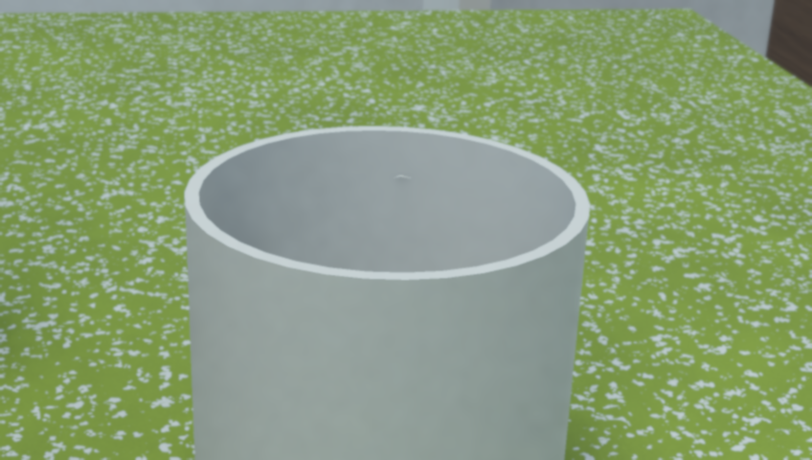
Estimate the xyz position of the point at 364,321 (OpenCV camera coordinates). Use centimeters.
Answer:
(-0.8, 1.8, 24.2)

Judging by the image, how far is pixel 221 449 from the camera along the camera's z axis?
272 millimetres

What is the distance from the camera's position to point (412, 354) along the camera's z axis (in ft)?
0.80

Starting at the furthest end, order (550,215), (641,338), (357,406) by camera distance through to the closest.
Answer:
(641,338) > (550,215) > (357,406)

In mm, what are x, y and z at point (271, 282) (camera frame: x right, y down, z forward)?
(-26, 10, 245)

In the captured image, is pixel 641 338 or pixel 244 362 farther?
pixel 641 338

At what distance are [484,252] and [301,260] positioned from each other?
0.155ft

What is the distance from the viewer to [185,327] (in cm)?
39.4

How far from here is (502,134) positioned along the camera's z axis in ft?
1.88

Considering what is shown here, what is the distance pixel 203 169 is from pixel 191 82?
13.83 inches

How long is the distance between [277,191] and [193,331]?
0.167 feet

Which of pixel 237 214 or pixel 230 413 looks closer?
pixel 230 413

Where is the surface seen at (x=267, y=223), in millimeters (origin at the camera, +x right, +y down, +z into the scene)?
(-34, -2, 313)

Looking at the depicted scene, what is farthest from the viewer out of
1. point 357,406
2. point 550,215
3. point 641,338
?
point 641,338

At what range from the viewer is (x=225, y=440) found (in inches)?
10.63

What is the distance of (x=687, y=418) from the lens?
0.35 metres

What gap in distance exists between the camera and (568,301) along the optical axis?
266 millimetres

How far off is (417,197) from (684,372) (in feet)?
0.36

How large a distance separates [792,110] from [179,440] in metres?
0.40

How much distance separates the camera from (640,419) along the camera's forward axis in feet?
1.16

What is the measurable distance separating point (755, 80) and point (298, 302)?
1.572 ft

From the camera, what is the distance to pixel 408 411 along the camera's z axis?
0.25 meters

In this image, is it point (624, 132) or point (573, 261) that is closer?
point (573, 261)
